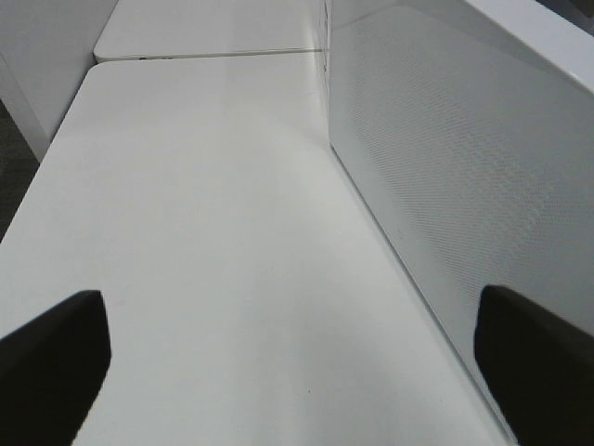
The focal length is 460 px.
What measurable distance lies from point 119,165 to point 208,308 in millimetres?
228

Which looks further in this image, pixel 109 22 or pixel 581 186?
pixel 109 22

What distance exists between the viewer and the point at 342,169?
0.519m

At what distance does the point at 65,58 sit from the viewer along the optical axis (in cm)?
63.4

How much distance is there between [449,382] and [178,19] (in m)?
0.684

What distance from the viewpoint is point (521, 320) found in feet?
0.331

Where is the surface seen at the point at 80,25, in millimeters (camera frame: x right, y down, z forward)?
(-315, -259, 677)

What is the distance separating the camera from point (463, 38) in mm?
251

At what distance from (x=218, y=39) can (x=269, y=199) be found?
353 mm

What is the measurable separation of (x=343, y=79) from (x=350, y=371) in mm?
267

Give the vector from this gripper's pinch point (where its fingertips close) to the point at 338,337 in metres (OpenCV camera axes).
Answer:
(0.036, 0.081, 0.264)

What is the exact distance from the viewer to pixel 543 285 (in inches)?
9.59

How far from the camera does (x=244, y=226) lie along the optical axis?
469 mm

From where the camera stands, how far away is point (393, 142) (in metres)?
0.377

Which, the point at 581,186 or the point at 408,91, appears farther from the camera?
the point at 408,91

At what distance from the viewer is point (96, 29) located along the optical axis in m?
0.727

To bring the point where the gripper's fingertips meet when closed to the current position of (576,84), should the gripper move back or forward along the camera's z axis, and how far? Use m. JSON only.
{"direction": "forward", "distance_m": 0.066}

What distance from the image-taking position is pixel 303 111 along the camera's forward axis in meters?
0.593

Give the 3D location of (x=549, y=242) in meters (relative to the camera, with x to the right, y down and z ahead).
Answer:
(0.127, 0.020, 0.230)

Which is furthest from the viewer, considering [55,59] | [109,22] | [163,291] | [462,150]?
[109,22]

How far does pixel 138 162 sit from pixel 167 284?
0.182 m

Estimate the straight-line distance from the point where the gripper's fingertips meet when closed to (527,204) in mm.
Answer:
171

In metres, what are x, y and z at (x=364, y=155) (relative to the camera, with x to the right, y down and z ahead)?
(0.068, -0.046, 0.449)

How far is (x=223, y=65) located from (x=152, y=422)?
0.491m

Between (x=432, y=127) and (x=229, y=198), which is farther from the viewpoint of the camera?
(x=229, y=198)

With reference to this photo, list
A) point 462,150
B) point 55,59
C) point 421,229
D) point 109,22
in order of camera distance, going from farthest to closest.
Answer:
point 109,22 → point 55,59 → point 421,229 → point 462,150

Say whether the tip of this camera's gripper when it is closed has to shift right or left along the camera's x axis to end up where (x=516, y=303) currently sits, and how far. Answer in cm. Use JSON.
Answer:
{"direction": "right", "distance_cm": 5.1}
